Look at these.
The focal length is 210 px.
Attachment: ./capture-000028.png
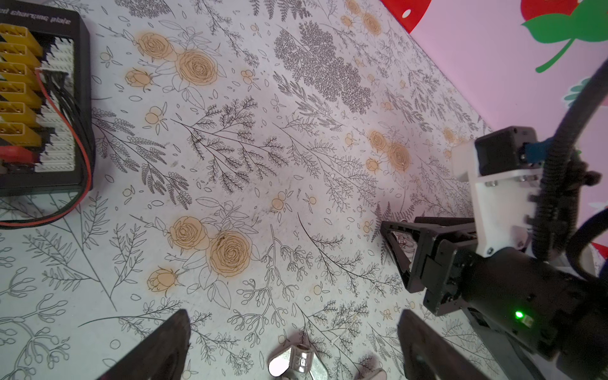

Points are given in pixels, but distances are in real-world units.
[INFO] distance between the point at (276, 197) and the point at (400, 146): 216 mm
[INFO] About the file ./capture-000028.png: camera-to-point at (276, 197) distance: 228 mm
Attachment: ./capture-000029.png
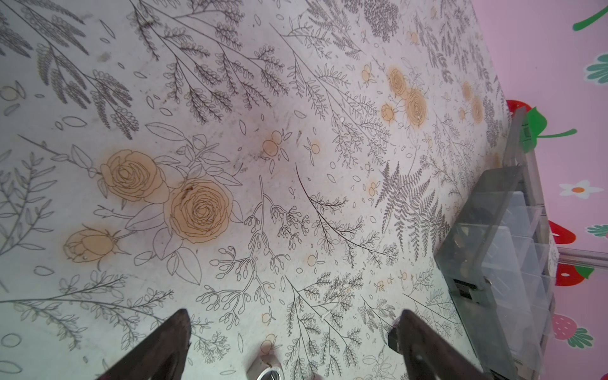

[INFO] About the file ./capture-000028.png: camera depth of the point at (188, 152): 204 mm
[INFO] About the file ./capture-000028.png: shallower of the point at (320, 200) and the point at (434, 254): The point at (434, 254)
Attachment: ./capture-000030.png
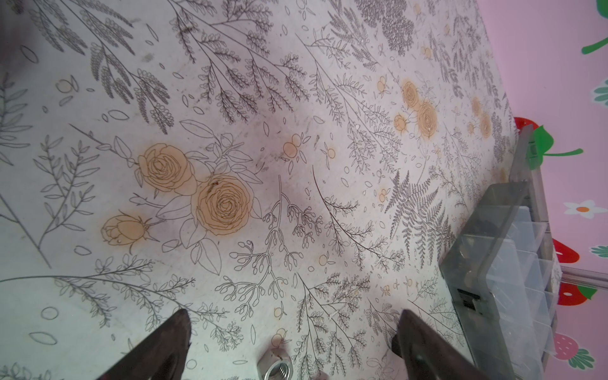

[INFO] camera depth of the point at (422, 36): 263 mm
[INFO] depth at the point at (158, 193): 129 mm
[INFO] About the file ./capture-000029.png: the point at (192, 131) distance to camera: 138 mm
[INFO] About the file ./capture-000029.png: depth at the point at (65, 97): 109 mm
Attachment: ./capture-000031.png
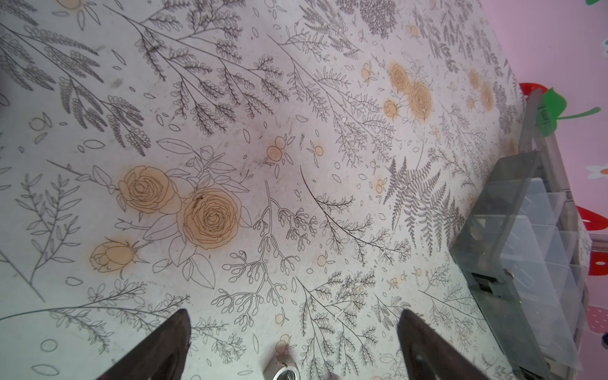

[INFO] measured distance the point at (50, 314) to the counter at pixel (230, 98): 155 mm
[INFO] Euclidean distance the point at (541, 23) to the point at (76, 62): 596 mm
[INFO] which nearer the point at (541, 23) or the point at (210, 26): The point at (210, 26)
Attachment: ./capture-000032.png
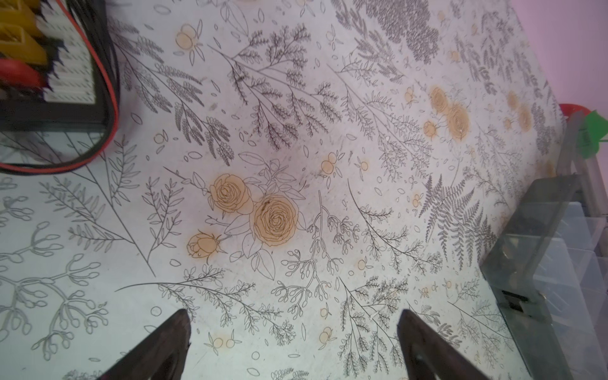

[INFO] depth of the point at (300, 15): 188 mm
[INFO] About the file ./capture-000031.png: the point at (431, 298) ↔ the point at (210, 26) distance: 334 mm
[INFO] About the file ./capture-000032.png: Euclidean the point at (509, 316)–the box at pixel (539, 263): 93 mm
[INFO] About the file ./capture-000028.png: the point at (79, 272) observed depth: 157 mm
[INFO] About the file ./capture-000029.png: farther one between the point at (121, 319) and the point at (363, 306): The point at (363, 306)
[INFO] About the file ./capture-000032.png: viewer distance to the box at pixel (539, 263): 239 mm
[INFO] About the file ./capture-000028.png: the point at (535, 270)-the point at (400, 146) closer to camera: The point at (535, 270)
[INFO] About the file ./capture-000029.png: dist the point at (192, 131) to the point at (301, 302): 148 mm
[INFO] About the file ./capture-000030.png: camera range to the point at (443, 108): 289 mm
